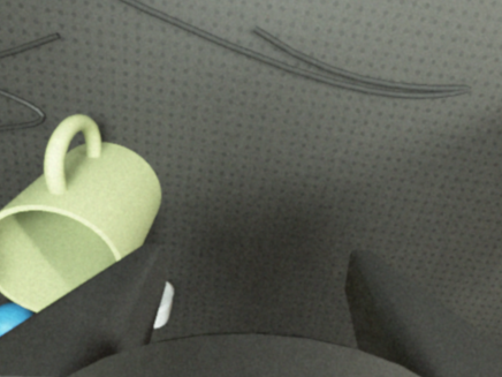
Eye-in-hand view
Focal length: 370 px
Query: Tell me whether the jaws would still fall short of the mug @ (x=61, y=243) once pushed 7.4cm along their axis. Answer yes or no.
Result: Yes.
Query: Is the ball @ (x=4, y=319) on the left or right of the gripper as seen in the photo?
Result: left
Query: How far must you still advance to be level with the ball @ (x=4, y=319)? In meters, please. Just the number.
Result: 0.137
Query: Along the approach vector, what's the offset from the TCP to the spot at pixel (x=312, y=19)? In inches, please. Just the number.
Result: 6.6
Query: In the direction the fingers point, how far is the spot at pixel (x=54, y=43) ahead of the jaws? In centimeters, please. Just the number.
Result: 16.6
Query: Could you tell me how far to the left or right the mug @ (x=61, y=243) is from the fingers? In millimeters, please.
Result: 151 left
